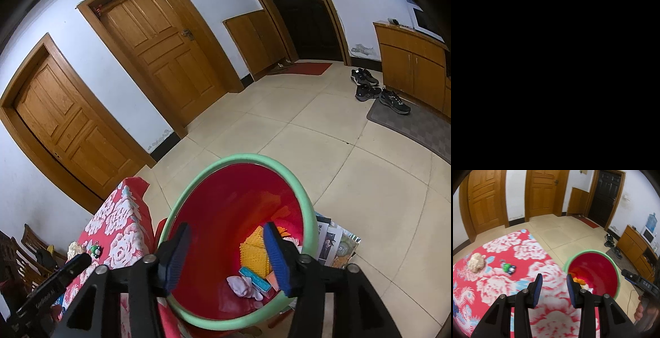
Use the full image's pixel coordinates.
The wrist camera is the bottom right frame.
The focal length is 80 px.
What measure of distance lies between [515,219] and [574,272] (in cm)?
154.5

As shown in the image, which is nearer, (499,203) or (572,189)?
(499,203)

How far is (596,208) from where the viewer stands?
193.3cm

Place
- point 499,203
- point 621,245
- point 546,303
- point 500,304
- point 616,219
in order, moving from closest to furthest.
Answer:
1. point 500,304
2. point 546,303
3. point 499,203
4. point 621,245
5. point 616,219

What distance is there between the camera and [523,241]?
286 mm

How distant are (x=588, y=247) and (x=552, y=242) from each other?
58.4cm

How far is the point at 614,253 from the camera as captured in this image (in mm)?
1200

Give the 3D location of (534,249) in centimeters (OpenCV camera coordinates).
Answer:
(-7.2, -2.0, 26.1)

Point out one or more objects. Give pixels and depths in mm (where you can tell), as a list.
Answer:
- small green wrapper [508, 268]: 184 mm
- crumpled paper ball [476, 263]

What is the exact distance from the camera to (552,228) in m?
1.459

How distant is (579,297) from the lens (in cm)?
7.0

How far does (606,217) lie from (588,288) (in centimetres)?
229.2

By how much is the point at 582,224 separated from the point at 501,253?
1.985 m

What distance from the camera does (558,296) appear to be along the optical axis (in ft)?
0.554

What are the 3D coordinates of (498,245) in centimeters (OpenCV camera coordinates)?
(-22.1, -3.8, 25.3)

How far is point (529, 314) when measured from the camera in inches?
5.10

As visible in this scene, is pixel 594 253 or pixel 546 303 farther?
pixel 594 253

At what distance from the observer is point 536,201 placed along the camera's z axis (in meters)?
1.493
